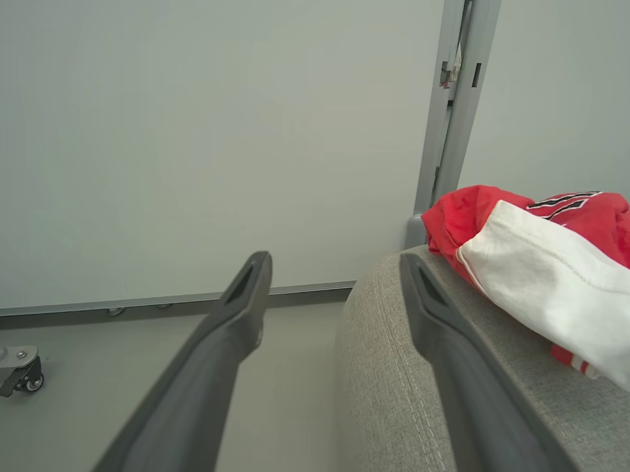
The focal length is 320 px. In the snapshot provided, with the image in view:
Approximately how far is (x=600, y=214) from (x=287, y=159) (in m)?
0.44

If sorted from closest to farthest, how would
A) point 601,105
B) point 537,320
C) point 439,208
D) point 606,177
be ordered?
point 537,320 < point 439,208 < point 601,105 < point 606,177

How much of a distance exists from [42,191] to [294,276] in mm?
469

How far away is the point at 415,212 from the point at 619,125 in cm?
40.5

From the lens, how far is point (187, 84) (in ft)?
1.55

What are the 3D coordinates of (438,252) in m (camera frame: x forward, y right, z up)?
(0.316, 0.123, -0.017)

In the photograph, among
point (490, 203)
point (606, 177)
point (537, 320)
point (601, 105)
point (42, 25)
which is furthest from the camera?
point (606, 177)

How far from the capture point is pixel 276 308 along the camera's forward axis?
74.9cm

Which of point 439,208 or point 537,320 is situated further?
point 439,208

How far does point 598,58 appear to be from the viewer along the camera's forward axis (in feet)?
1.61

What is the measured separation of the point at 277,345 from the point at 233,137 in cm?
41.3

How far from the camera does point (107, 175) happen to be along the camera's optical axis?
1.748 feet

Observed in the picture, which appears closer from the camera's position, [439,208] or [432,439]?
[432,439]

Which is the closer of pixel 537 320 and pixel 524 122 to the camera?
pixel 537 320

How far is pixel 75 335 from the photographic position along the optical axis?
0.70 meters

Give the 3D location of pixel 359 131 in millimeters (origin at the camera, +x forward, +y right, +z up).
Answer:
(533, 74, 175)

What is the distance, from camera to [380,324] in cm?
29.2

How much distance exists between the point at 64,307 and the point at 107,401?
23.5cm

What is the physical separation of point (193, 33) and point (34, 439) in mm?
689

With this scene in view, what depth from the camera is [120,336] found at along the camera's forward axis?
695 mm

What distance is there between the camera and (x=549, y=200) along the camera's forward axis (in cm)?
26.3

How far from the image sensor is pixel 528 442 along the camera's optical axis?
0.05 metres

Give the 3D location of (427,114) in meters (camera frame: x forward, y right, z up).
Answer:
(0.529, 0.188, 0.203)
